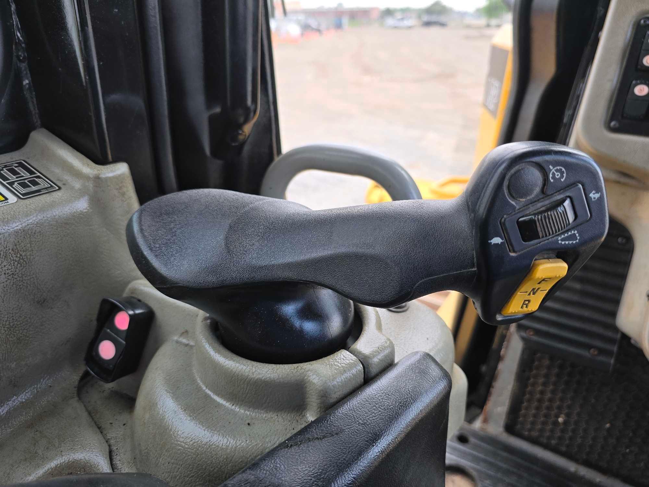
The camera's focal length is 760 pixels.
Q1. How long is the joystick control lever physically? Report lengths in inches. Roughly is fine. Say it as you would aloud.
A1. seven inches

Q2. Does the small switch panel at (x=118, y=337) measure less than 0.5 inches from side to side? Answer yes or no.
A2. no

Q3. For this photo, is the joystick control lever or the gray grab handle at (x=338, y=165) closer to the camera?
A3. the joystick control lever

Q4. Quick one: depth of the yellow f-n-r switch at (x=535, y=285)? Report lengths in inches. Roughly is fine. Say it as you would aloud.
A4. twelve inches

